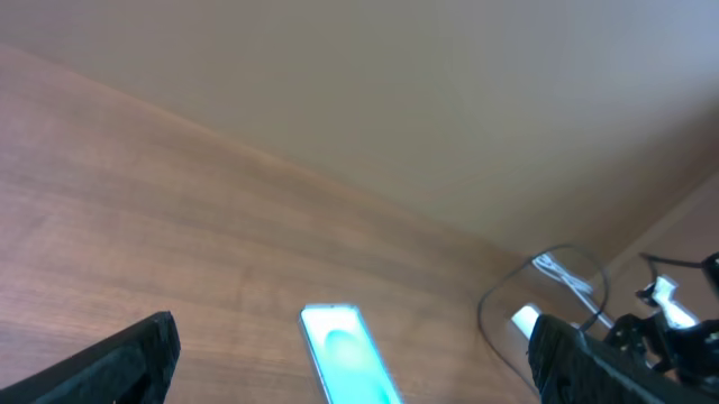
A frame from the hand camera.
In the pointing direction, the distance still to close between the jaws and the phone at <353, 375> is 5.9in.
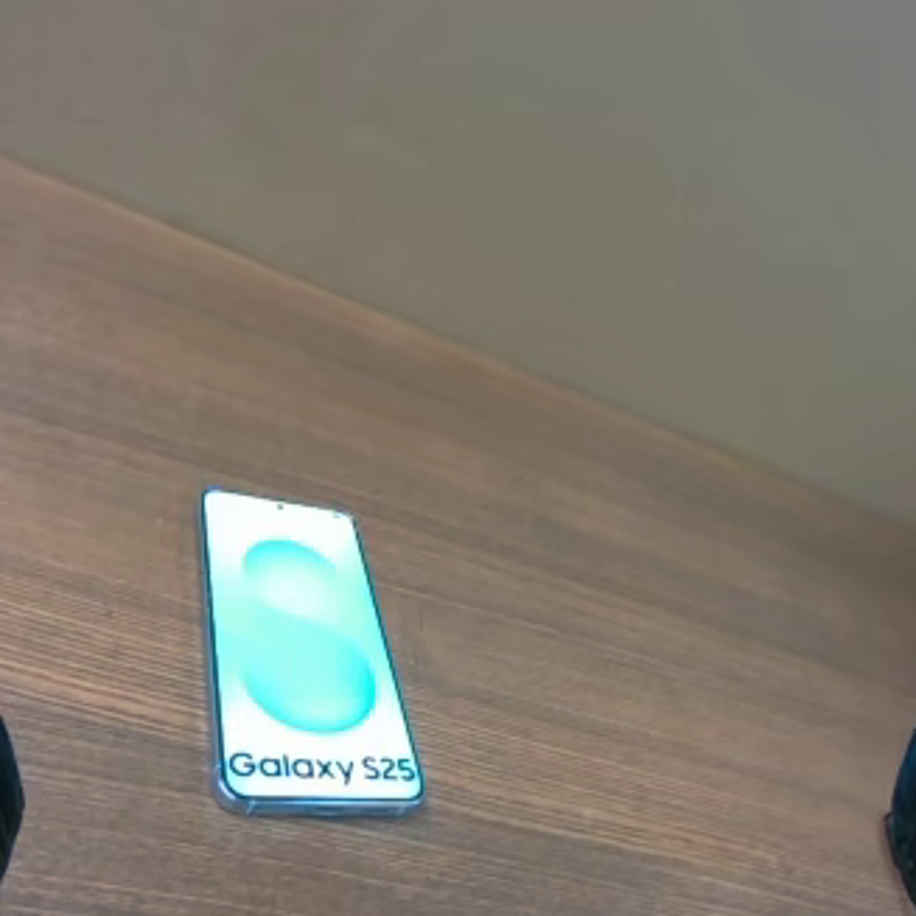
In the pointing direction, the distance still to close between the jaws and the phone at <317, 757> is 5.9in.
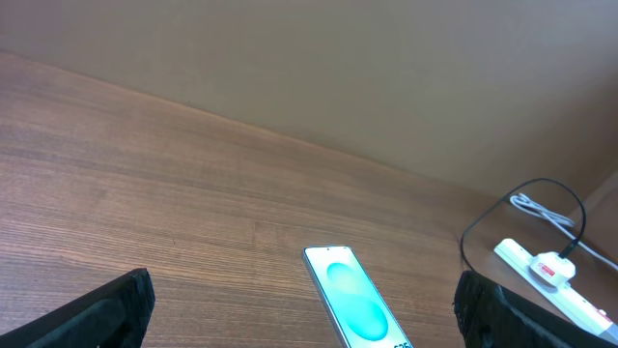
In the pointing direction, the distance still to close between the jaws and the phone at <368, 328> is 5.4in.
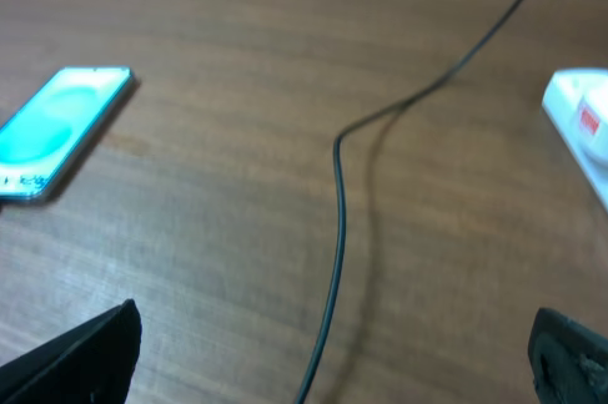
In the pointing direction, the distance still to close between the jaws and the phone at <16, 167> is 6.7in.
